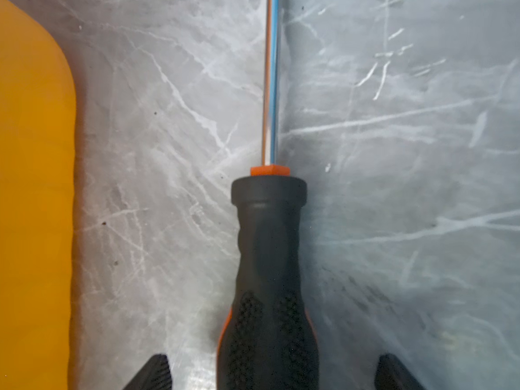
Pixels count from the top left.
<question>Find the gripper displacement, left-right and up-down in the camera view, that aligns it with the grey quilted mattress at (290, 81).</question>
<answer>No grey quilted mattress in this image</answer>
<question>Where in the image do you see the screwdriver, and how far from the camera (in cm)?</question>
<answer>(267, 263), 8.7 cm</answer>
